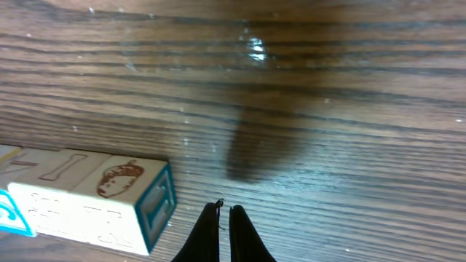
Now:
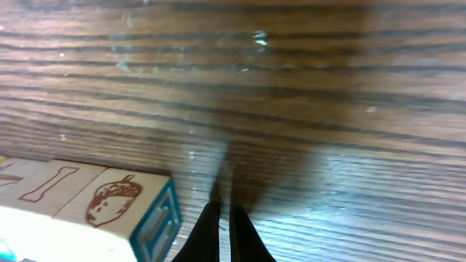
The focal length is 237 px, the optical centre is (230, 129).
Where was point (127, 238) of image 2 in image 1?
[133, 205]
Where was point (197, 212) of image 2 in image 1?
[191, 194]
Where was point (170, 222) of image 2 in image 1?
[166, 201]
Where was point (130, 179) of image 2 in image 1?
[133, 163]
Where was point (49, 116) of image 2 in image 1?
[64, 109]
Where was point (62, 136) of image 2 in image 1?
[74, 127]
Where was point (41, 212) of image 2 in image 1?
[59, 188]
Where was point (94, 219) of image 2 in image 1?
[104, 192]
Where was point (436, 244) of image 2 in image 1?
[387, 214]
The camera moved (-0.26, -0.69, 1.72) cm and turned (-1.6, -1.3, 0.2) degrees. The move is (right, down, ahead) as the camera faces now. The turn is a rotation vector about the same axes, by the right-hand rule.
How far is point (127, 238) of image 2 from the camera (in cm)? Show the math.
In image 1: (133, 205)
Lens distortion: small
With the camera's turn undone = (133, 205) rotated by (1.6, 1.3, -0.2) degrees = (140, 197)
Disparity in y = 197 - 238 = -41 px
Pixels from centre = 197 - 129 = 68 px
Depth = (focal length * move down - pixels from centre * move ahead) / disparity = (237 * (-0.69) - 68 * 1.72) / (-41) = (-163.53 - 116.96) / (-41) = -280.49 / (-41) = 6.8 cm
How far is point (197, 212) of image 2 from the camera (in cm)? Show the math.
In image 1: (191, 194)
Lens distortion: small
With the camera's turn undone = (191, 194) rotated by (1.6, 1.3, -0.2) degrees = (197, 187)
Disparity in y = 187 - 212 = -25 px
Pixels from centre = 187 - 129 = 58 px
Depth = (focal length * move down - pixels from centre * move ahead) / disparity = (237 * (-0.69) - 58 * 1.72) / (-25) = (-163.53 - 99.76) / (-25) = -263.29 / (-25) = 10.5 cm
